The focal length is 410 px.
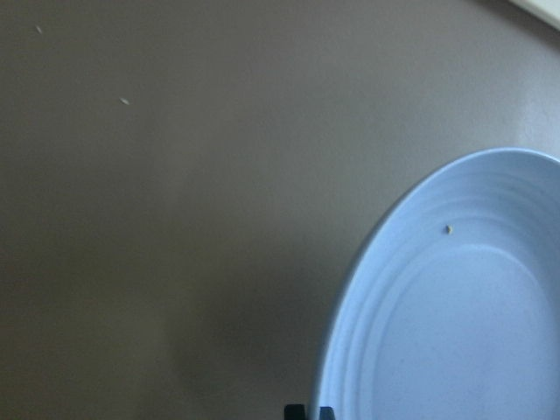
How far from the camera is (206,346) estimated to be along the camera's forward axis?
0.226 metres

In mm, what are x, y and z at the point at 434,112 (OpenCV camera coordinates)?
(110, -71, 290)

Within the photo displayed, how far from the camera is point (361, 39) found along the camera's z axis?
26.9 cm

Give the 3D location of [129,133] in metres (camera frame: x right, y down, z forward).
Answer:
(-0.079, -0.041, 0.212)

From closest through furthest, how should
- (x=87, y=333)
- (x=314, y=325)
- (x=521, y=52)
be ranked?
(x=87, y=333) < (x=314, y=325) < (x=521, y=52)

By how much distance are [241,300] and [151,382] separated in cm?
6.4

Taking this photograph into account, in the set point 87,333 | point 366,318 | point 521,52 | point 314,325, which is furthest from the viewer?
point 521,52

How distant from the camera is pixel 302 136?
0.252m

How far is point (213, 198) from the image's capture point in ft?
0.755

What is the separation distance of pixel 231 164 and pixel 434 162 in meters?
0.148

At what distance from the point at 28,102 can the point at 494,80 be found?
0.314 metres

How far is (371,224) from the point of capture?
26.8 cm

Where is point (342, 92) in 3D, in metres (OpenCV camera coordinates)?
(0.040, -0.077, 0.263)

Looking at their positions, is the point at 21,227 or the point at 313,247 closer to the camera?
the point at 21,227

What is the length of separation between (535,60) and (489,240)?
0.209 metres

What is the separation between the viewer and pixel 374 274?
179 mm

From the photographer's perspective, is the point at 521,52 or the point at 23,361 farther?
the point at 521,52

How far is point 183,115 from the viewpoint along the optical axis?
225 mm

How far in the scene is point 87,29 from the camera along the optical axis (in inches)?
8.05

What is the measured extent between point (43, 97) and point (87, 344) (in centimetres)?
12.4

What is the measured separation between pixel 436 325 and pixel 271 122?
14.3 cm

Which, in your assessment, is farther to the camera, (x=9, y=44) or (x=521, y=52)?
(x=521, y=52)

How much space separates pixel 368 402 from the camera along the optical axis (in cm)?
18.0
